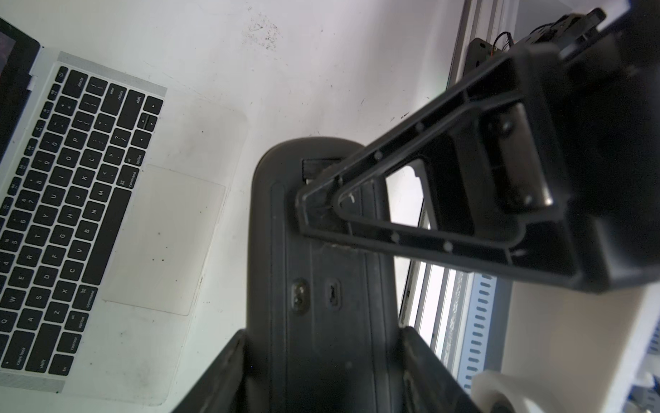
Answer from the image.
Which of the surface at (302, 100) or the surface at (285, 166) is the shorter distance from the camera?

surface at (285, 166)

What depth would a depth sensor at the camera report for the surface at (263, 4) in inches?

12.1

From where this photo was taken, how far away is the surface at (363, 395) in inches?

3.0

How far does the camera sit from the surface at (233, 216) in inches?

11.0

